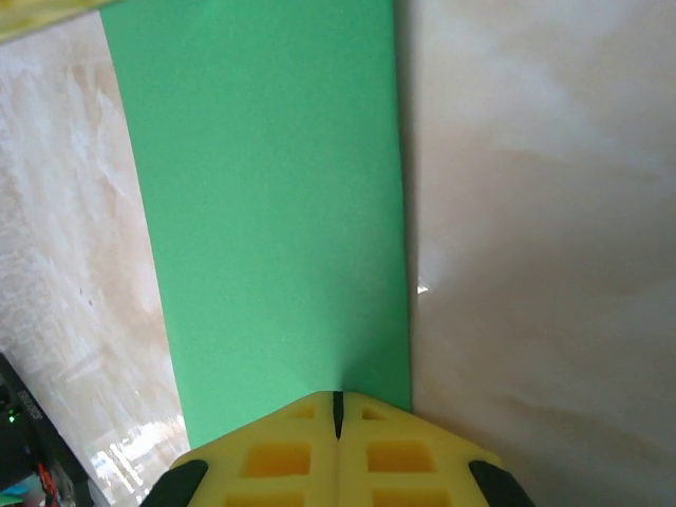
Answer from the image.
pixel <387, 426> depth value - 3 in
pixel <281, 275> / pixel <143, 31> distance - 3 in
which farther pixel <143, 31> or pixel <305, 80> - Pixel <143, 31>
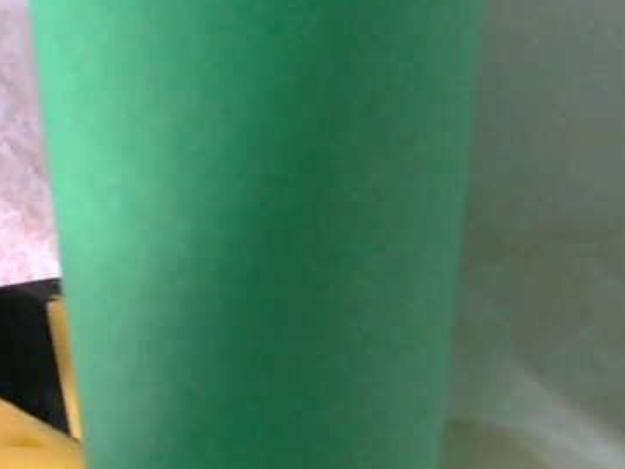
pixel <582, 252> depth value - 4 in
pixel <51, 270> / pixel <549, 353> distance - 10 in
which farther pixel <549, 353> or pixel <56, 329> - Pixel <56, 329>
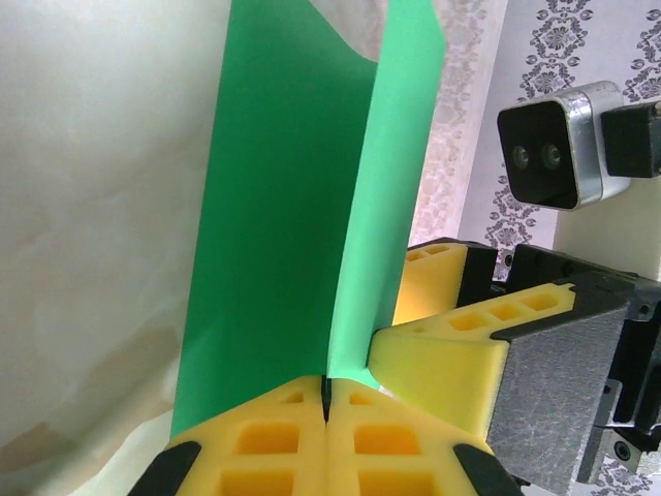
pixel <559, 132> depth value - 6 in
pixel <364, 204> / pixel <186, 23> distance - 2 in
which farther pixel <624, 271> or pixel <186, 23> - Pixel <624, 271>
